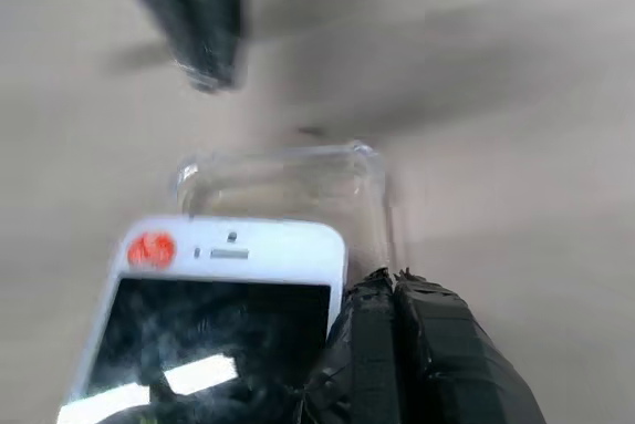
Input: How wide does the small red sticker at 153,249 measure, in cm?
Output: 1.2 cm
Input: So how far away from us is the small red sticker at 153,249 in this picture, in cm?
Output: 10.7 cm
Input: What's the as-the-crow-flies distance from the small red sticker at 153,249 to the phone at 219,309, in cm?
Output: 2.4 cm
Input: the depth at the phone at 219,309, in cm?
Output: 10.0 cm
